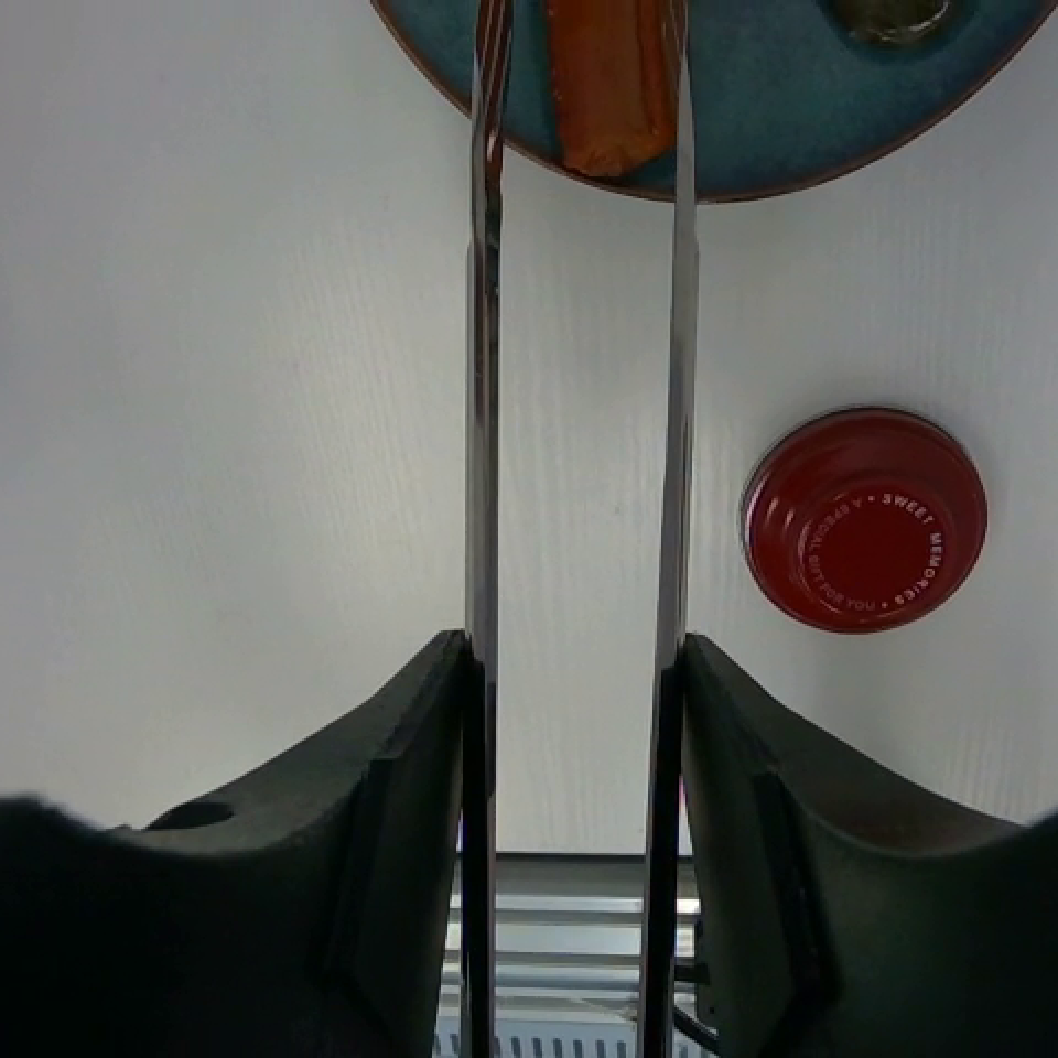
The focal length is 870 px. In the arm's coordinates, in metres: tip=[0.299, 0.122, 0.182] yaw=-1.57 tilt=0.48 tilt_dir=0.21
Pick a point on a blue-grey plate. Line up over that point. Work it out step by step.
Blue-grey plate: pixel (792, 155)
Spot straight below the gripper: (629, 405)
Error right in the picture ≈ 0.047 m
Error up in the picture ≈ 0.081 m
Picture right, in the arm's axes = (cos(yaw), sin(yaw)) = (cos(-1.57), sin(-1.57)) = (0.001, -1.000)
Picture up, in the arm's axes = (-sin(yaw), cos(yaw)) = (1.000, 0.001)
Move = error right × picture right + error up × picture up = 0.047 × (0.001, -1.000) + 0.081 × (1.000, 0.001) = (0.081, -0.047) m
New position = tip + move = (0.299, 0.122) + (0.081, -0.047) = (0.380, 0.075) m
Distance to move = √(0.081² + (-0.047)²) = 0.094 m
Lined up before the move (within 0.02 m)? 0.094 ≥ 0.02, so no
